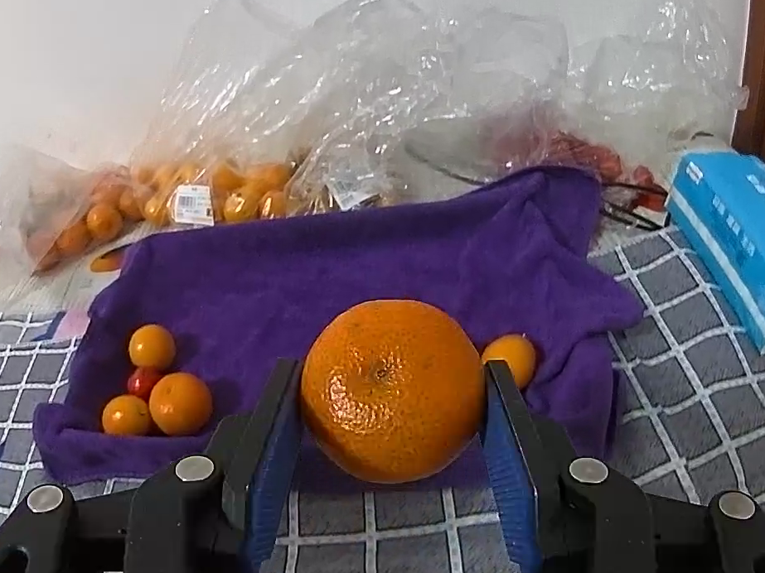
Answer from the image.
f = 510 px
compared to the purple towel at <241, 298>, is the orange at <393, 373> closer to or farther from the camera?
closer

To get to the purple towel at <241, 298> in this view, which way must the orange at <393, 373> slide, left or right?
left

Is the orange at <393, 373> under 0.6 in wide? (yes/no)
no

